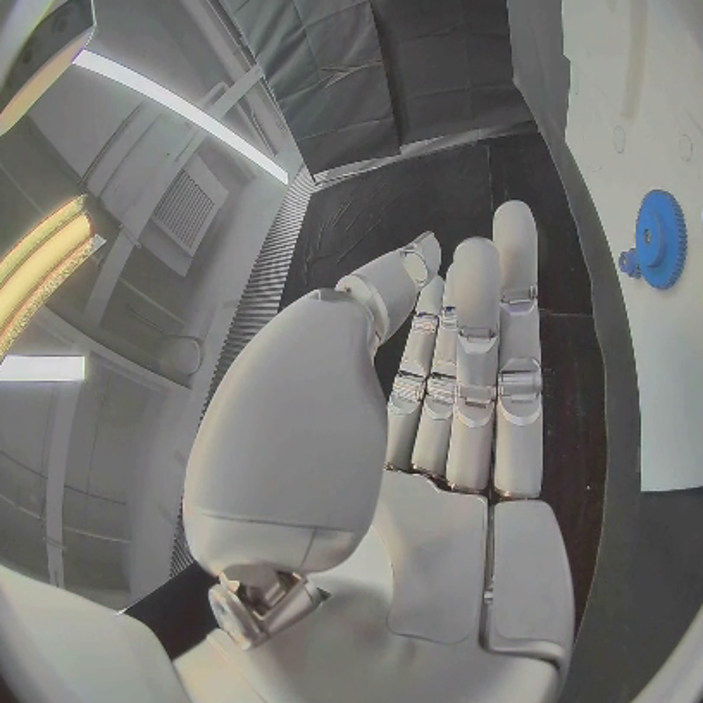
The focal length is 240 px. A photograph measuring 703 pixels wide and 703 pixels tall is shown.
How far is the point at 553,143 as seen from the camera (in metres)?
0.242

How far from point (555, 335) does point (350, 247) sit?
35.00 inches

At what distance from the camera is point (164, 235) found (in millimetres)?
1410

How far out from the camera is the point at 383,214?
1024mm

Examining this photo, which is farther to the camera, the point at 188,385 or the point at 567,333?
the point at 188,385

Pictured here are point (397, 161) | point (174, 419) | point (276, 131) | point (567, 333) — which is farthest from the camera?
point (276, 131)

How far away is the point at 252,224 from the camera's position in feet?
6.108

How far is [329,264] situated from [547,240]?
36.87 inches

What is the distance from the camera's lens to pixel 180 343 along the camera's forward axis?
1517 millimetres

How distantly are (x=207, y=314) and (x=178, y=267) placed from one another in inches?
16.00

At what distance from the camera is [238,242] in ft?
5.921

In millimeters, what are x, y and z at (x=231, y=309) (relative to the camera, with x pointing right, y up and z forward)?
(-920, 249, 1664)

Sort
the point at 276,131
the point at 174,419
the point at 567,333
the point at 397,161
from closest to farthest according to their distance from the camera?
the point at 567,333
the point at 397,161
the point at 174,419
the point at 276,131

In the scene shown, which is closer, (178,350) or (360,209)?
(360,209)

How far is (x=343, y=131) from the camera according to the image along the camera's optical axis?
97.6cm

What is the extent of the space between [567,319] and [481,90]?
0.881 m

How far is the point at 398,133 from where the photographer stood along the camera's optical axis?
3.223 ft

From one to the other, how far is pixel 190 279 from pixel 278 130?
5.156 feet

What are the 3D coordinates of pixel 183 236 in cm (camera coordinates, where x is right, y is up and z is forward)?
(-135.7, 70.9, 152.3)

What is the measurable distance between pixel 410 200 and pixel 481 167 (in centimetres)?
37.0

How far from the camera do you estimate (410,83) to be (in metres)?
0.746

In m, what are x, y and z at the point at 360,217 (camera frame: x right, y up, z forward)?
(0.043, 0.530, 1.089)
